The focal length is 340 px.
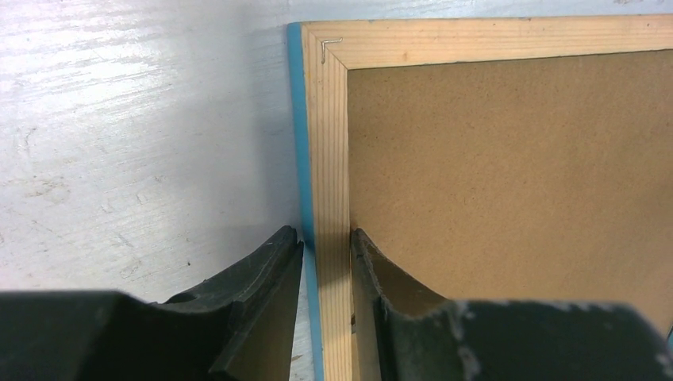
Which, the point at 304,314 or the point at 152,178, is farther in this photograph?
the point at 304,314

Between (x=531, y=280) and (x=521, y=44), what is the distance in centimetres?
14.1

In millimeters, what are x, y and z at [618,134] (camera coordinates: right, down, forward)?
(151, -32, 180)

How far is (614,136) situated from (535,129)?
5.7 cm

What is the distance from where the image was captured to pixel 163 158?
0.121m

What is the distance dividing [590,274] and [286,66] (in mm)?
236

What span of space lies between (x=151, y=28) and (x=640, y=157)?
0.249 metres

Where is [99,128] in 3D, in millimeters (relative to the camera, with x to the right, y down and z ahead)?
(-77, -21, 111)

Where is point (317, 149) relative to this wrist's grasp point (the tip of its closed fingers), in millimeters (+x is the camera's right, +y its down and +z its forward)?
(-1, -33, -28)

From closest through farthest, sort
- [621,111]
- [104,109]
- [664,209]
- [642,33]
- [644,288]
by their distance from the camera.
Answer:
[104,109] → [642,33] → [621,111] → [664,209] → [644,288]

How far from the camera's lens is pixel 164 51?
108 millimetres

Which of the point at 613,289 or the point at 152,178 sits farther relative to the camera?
the point at 613,289

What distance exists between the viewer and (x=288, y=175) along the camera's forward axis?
13.9cm

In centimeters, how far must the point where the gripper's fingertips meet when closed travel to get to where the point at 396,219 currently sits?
3.4

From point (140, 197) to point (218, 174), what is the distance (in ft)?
0.094

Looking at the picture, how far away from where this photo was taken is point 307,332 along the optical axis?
0.576ft

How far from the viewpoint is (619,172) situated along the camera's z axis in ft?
0.635

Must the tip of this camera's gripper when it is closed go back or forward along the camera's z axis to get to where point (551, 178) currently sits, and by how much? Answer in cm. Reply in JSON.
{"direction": "forward", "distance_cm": 2.8}

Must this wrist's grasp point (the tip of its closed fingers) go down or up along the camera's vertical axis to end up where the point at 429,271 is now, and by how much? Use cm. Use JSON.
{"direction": "down", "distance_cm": 2.2}

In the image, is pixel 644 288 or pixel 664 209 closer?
pixel 664 209

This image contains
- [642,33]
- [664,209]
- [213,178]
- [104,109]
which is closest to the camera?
[104,109]

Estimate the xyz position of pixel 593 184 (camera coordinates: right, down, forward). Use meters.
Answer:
(0.145, -0.006, 0.190)

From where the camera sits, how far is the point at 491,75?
0.140 meters

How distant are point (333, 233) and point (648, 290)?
27.5 centimetres

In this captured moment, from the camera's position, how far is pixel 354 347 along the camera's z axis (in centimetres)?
17.2

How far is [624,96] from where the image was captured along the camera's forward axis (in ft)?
0.559

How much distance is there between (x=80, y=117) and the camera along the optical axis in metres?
0.108
